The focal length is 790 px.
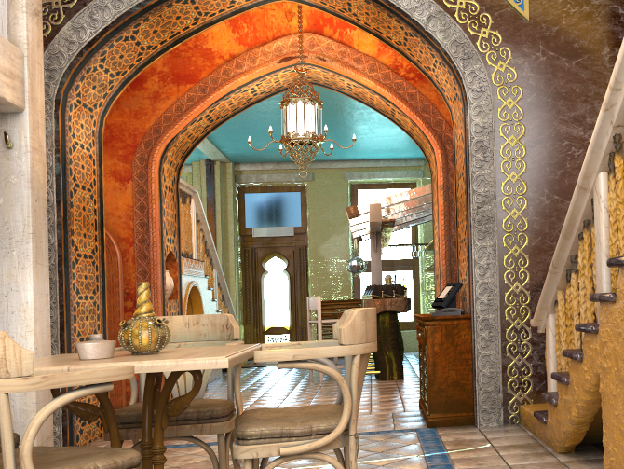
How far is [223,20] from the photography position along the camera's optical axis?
28.6ft

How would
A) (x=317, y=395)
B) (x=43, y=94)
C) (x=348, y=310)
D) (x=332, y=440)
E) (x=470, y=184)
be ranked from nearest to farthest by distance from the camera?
(x=332, y=440), (x=348, y=310), (x=43, y=94), (x=470, y=184), (x=317, y=395)

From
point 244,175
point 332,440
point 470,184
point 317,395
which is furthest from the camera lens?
point 244,175

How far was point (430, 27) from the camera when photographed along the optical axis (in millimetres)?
7321

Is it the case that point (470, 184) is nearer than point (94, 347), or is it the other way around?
point (94, 347)

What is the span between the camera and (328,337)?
17.6 metres

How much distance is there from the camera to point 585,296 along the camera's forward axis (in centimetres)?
511

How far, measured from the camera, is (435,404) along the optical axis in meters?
7.21

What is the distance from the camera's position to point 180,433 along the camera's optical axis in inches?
173

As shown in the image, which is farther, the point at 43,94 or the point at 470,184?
the point at 470,184

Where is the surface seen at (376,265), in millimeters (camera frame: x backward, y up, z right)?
(-12970, -499, 1061)

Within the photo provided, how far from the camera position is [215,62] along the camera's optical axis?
10.8 metres

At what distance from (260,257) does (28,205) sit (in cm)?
1337

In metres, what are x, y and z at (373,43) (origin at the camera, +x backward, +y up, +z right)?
(-10.61, 2.48, 0.79)

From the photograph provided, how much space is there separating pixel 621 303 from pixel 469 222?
3.28 metres

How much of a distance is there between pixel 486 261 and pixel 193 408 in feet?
11.6

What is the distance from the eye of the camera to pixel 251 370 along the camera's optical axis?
1545 centimetres

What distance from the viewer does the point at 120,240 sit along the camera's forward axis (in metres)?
10.7

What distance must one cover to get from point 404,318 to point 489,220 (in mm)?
11216

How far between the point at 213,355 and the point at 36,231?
2369 millimetres

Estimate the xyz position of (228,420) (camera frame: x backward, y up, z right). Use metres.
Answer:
(-4.48, -1.02, -0.43)

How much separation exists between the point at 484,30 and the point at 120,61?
3.48 metres

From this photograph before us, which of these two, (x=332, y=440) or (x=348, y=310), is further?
(x=348, y=310)
